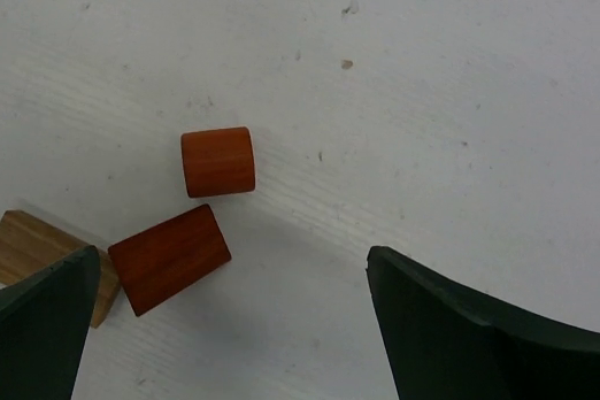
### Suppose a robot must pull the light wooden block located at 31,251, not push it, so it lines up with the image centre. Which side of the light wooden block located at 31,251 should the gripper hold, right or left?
right

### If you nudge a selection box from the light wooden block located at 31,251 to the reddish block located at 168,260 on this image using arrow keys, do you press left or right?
right

